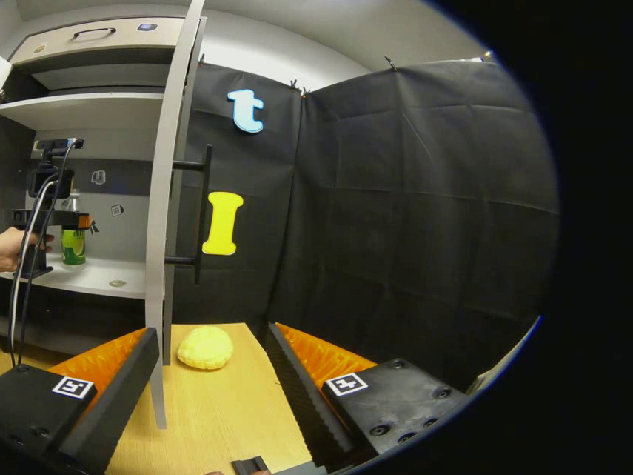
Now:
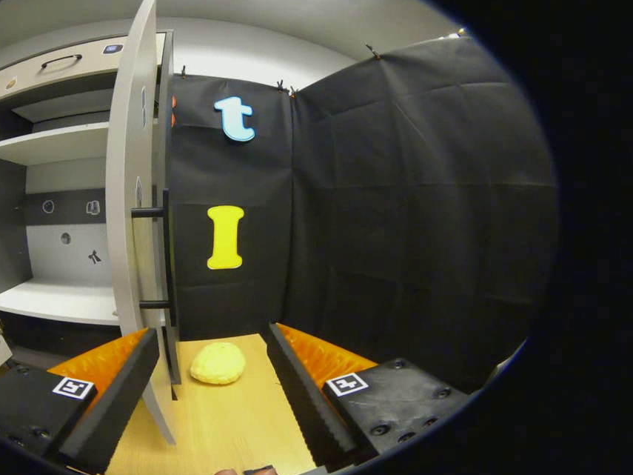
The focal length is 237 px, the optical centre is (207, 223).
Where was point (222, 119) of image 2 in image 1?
[233, 109]
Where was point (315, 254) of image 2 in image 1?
[307, 249]
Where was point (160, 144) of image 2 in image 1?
[185, 118]
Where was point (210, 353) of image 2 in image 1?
[199, 337]
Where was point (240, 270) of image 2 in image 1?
[233, 258]
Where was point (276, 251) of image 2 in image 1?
[269, 243]
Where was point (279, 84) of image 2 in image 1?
[292, 83]
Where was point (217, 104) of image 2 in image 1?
[230, 94]
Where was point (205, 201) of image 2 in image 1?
[207, 186]
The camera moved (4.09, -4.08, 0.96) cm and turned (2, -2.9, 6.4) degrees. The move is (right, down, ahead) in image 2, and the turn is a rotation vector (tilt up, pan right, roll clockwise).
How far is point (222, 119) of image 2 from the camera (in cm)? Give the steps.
Match in image 1: (233, 109)
Lens distortion: too large to triangulate
Depth by eye ≈ 101.6 cm
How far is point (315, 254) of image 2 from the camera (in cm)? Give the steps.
Match in image 1: (307, 249)
Lens distortion: too large to triangulate
Depth by eye ≈ 96.2 cm
